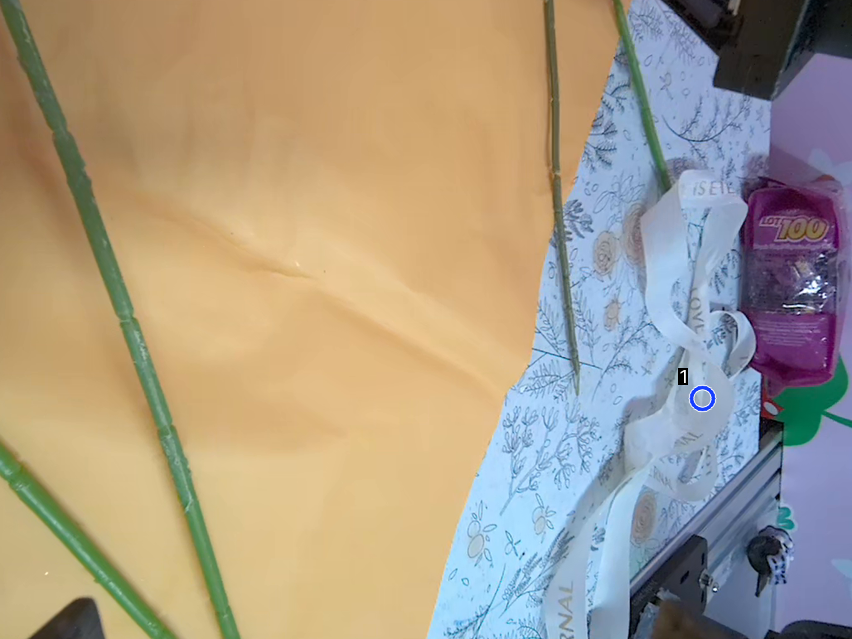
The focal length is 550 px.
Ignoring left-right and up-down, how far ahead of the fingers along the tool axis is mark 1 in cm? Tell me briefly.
Around 28.2 cm to go.
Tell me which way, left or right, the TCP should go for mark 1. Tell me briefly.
Right!
